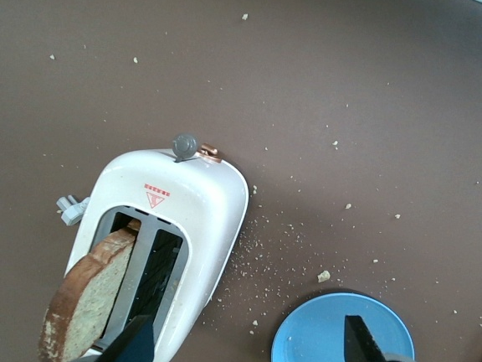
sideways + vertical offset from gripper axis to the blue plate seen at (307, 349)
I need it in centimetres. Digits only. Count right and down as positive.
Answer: (+6.3, +18.2)
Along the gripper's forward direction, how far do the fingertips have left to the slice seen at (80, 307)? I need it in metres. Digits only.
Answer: 0.077
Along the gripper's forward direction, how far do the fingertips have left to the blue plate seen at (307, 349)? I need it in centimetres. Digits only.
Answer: 29.3
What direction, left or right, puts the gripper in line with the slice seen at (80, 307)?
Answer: left
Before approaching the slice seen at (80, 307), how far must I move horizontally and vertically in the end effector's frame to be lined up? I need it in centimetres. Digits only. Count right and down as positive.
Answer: (-13.4, +2.6)
